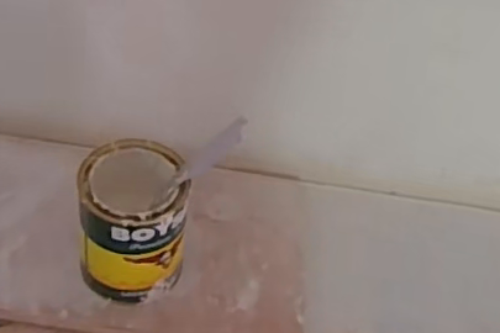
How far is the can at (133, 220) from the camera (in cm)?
71.1
